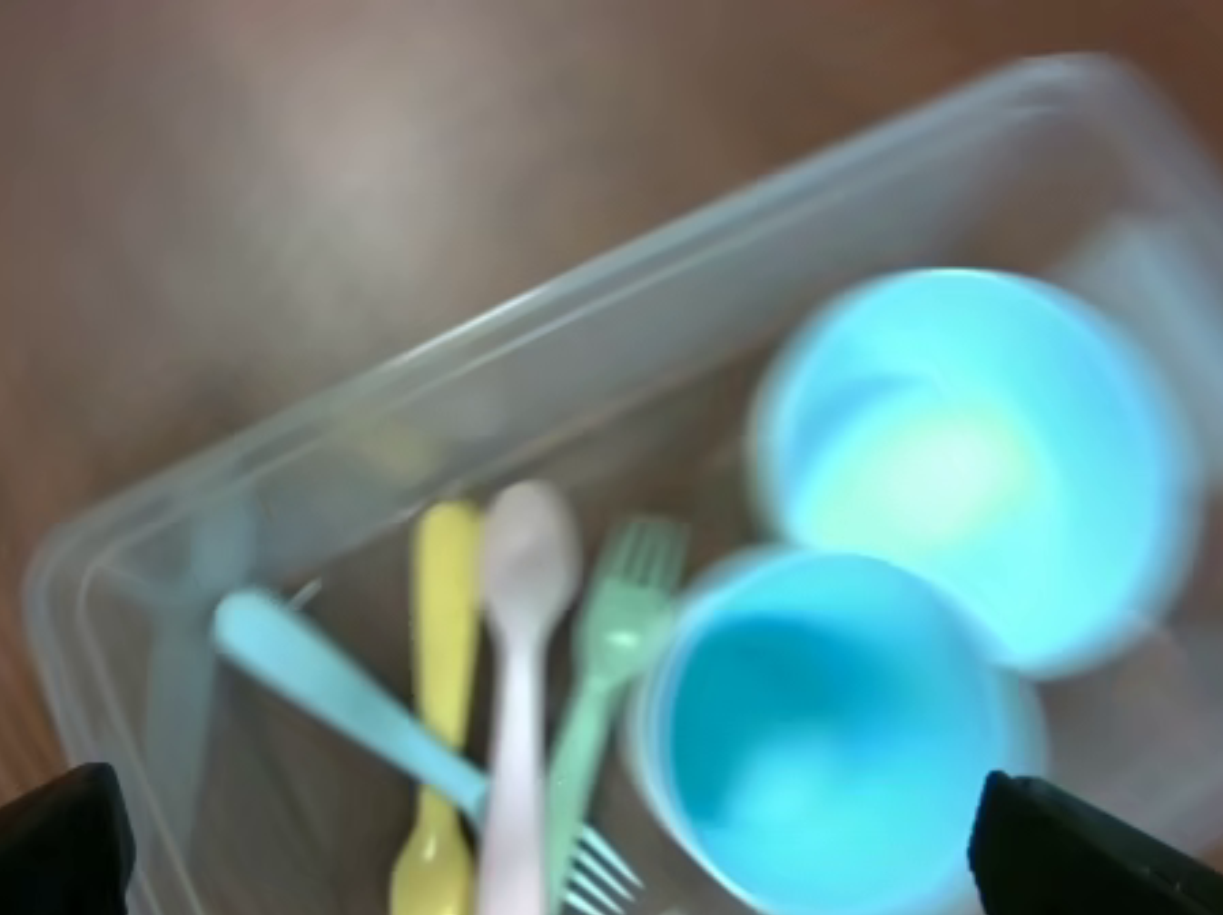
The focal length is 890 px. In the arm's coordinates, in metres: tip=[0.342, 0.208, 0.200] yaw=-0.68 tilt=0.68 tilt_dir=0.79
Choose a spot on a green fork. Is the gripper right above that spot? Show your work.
Green fork: at (616, 641)
Spot straight below the gripper: (527, 741)
Error right in the image ≈ 0.030 m
Error up in the image ≈ 0.032 m
Image right, in the arm's axes = (cos(yaw), sin(yaw)) = (cos(-0.68), sin(-0.68)) = (0.778, -0.629)
Image up, in the arm's axes = (-sin(yaw), cos(yaw)) = (0.629, 0.778)
Move = error right × image right + error up × image up = 0.030 × (0.778, -0.629) + 0.032 × (0.629, 0.778) = (0.043, 0.006) m
New position = tip + move = (0.342, 0.208) + (0.043, 0.006) = (0.385, 0.214) m
Distance to move = √(0.043² + 0.006²) = 0.043 m
Lined up (within 0.02 m)? 0.043 ≥ 0.02, so no
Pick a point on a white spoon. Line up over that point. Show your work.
White spoon: at (532, 559)
Spot straight below the gripper: (527, 741)
Error right in the image ≈ 0.001 m
Error up in the image ≈ 0.060 m
Image right, in the arm's axes = (cos(yaw), sin(yaw)) = (cos(-0.68), sin(-0.68)) = (0.778, -0.629)
Image up, in the arm's axes = (-sin(yaw), cos(yaw)) = (0.629, 0.778)
Move = error right × image right + error up × image up = 0.001 × (0.778, -0.629) + 0.060 × (0.629, 0.778) = (0.039, 0.046) m
New position = tip + move = (0.342, 0.208) + (0.039, 0.046) = (0.381, 0.254) m
Distance to move = √(0.039² + 0.046²) = 0.060 m
Lined up already (within 0.02 m)? 0.060 ≥ 0.02, so no
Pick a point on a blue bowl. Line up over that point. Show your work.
Blue bowl: at (973, 447)
Spot straight below the gripper: (527, 741)
Error right in the image ≈ 0.147 m
Error up in the image ≈ 0.096 m
Image right, in the arm's axes = (cos(yaw), sin(yaw)) = (cos(-0.68), sin(-0.68)) = (0.778, -0.629)
Image up, in the arm's axes = (-sin(yaw), cos(yaw)) = (0.629, 0.778)
Move = error right × image right + error up × image up = 0.147 × (0.778, -0.629) + 0.096 × (0.629, 0.778) = (0.175, -0.018) m
New position = tip + move = (0.342, 0.208) + (0.175, -0.018) = (0.517, 0.190) m
Distance to move = √(0.175² + (-0.018)²) = 0.176 m
Lined up already (within 0.02 m)? 0.176 ≥ 0.02, so no
